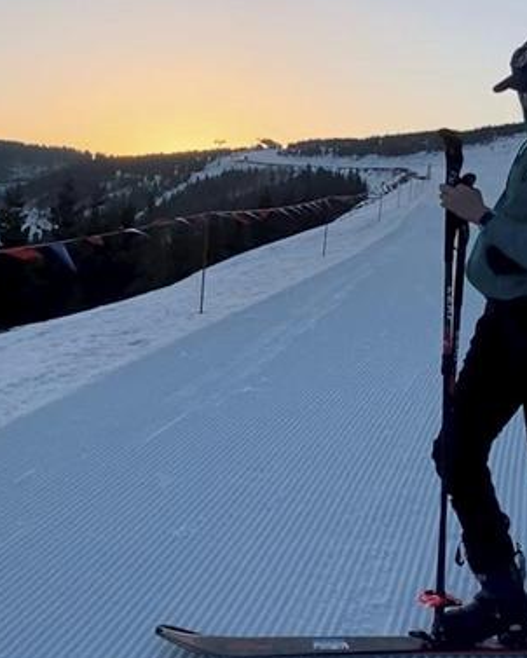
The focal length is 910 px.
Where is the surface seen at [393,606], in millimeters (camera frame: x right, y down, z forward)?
(494, 1034, 3479)

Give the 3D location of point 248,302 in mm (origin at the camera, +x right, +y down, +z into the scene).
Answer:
(-176, -362, 12075)

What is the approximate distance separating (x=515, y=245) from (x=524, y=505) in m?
2.43

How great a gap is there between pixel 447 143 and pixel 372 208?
122ft

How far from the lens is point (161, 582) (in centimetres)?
377

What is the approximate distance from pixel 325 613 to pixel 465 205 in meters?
1.67

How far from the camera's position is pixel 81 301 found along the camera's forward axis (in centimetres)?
2985

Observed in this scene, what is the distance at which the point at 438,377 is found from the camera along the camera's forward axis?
277 inches

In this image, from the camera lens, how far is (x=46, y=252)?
23.4 m

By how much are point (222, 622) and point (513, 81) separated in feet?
7.08

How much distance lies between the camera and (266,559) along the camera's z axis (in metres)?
3.93

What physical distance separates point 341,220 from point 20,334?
24.7 metres

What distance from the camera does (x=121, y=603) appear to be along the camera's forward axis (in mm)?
3615

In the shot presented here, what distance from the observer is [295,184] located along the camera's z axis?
68.4 meters

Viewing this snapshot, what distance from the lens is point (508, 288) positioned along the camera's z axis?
8.39 ft

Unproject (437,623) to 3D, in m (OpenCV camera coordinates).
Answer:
(0.59, 0.99, 3.12)

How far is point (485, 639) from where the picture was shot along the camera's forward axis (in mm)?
3116
